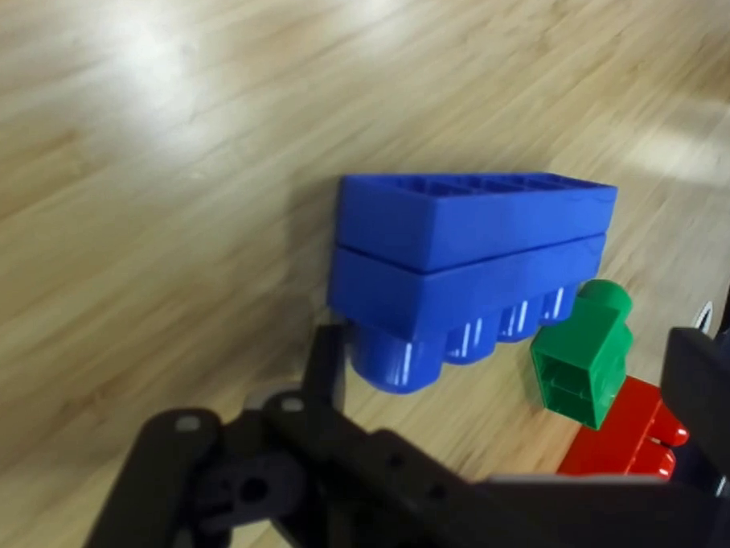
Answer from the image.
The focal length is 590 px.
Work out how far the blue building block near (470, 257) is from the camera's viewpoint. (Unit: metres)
0.167 metres
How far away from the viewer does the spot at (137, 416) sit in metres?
0.135 metres
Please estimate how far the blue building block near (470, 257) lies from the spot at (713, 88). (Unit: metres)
0.387 metres
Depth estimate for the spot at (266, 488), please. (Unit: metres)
0.115 metres
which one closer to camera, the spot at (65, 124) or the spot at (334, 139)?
the spot at (65, 124)
